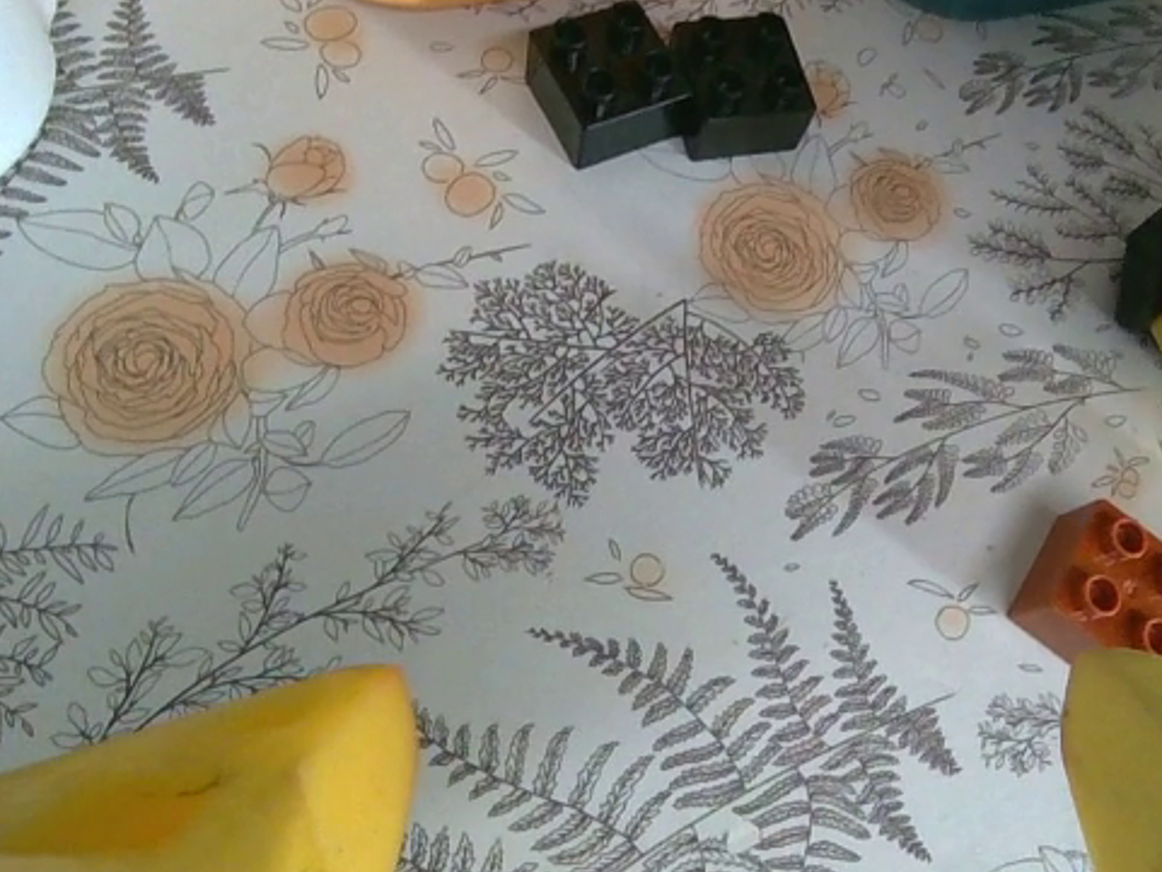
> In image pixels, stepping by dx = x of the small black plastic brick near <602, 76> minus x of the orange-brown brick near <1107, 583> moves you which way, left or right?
left
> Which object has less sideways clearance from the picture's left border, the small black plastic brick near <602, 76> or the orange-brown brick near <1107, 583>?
the small black plastic brick
